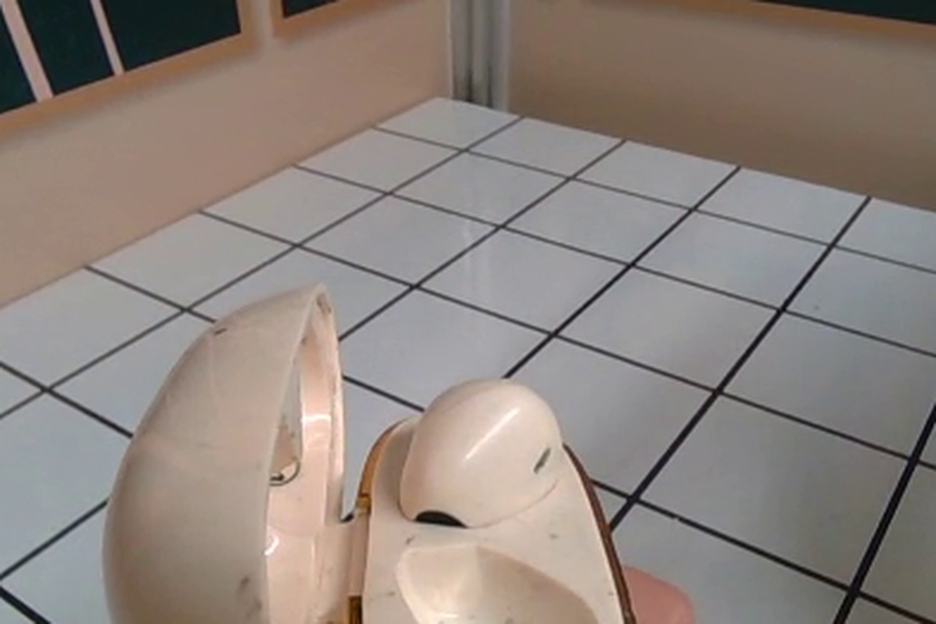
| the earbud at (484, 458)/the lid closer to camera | lid |
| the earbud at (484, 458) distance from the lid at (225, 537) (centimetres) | 3 |
